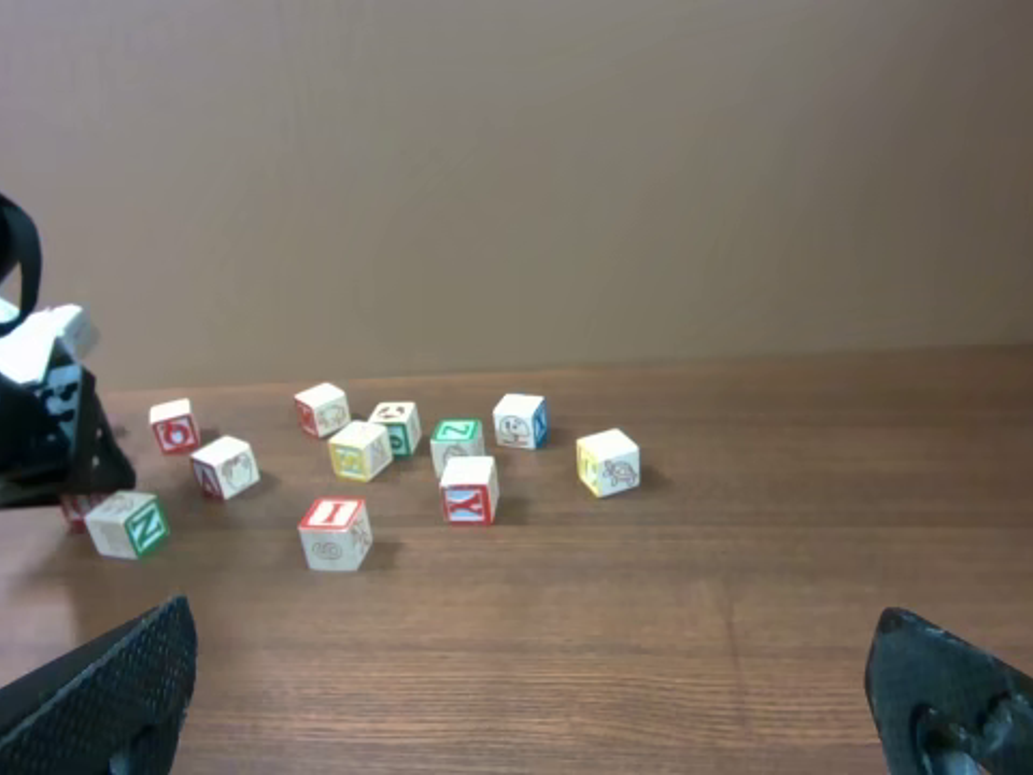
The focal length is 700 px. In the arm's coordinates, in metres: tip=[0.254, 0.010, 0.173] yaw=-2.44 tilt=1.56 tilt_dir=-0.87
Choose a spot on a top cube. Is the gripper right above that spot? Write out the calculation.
Top cube: pixel (521, 410)
Spot straight below the gripper: below the image
Offset right in the image ~ -0.022 m
Offset up in the image ~ 0.376 m
Image right, in the arm's axes = (cos(yaw), sin(yaw)) = (cos(-2.44), sin(-2.44)) = (-0.764, -0.645)
Image up, in the arm's axes = (-sin(yaw), cos(yaw)) = (0.645, -0.764)
Move = offset right * image right + offset up * image up = -0.022 * (-0.764, -0.645) + 0.376 * (0.645, -0.764) = (0.259, -0.273) m
Goal = tip + move = (0.254, 0.010) + (0.259, -0.273) = (0.513, -0.263) m
Distance to move = sqrt(0.259**2 + (-0.273)**2) = 0.376 m
Lined up (within 0.02 m)? 0.376 >= 0.02, so no
